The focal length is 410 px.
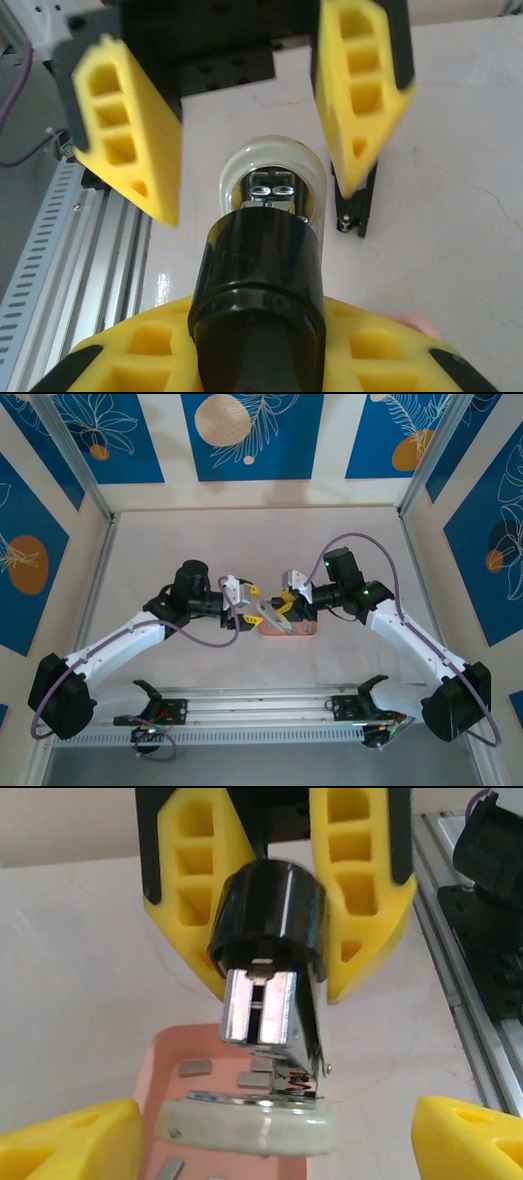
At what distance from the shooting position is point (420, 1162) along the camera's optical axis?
91mm

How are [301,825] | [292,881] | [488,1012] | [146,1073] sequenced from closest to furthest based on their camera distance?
[292,881], [301,825], [146,1073], [488,1012]

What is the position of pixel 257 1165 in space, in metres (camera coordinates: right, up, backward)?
(-0.003, -0.135, -0.312)

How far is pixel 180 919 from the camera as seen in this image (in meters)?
0.12

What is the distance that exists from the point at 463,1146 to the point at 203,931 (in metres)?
0.08

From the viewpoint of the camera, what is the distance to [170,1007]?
43.0cm

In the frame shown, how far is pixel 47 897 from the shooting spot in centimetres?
60.7

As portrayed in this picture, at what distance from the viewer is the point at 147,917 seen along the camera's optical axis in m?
0.54

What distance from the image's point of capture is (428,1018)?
1.241ft

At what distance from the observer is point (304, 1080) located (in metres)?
0.12

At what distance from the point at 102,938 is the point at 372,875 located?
47.9 centimetres

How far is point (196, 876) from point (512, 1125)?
9.5 centimetres

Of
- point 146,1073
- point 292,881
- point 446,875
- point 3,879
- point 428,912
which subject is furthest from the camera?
point 3,879

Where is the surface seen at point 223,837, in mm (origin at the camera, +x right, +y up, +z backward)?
(-11, 41, -114)

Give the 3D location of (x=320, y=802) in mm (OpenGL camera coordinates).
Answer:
(15, 48, -105)

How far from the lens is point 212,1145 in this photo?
73mm

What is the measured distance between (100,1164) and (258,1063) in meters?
0.29

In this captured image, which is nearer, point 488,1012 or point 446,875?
point 488,1012

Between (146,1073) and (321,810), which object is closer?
(321,810)

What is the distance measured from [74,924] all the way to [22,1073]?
22.6cm

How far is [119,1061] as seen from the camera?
0.39 m

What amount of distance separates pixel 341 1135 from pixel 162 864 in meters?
0.27

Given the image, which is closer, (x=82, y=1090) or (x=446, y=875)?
(x=82, y=1090)
